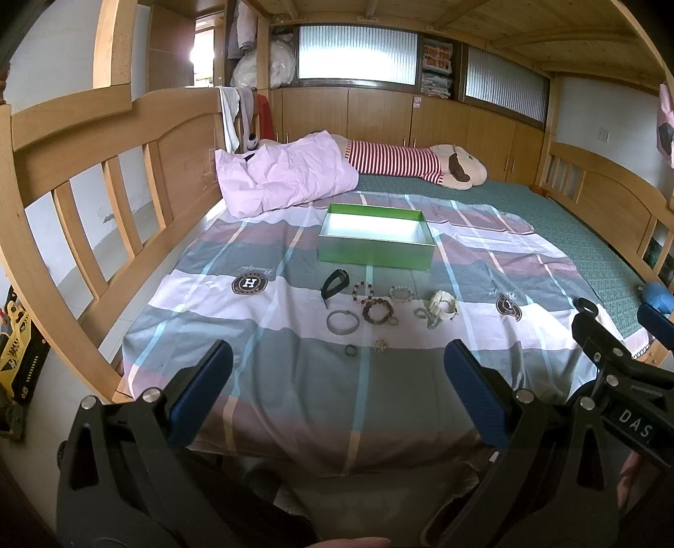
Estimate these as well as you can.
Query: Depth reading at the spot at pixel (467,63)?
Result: 108.6 cm
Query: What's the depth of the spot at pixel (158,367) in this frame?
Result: 35.0 cm
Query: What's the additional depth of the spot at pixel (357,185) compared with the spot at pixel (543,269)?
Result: 51.2 cm
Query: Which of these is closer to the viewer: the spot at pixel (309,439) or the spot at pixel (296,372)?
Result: the spot at pixel (309,439)
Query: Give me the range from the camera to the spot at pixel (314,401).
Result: 34.4 cm
